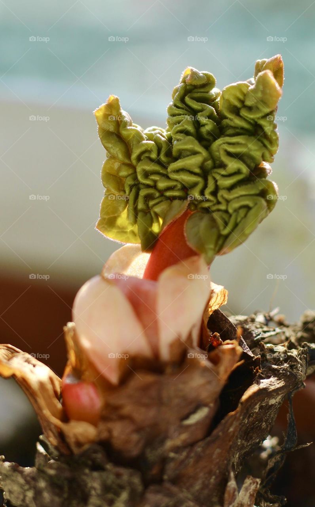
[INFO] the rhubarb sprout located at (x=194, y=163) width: 5.9 centimeters
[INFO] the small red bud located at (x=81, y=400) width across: 1.1 centimeters
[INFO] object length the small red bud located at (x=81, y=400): 1.6 centimeters
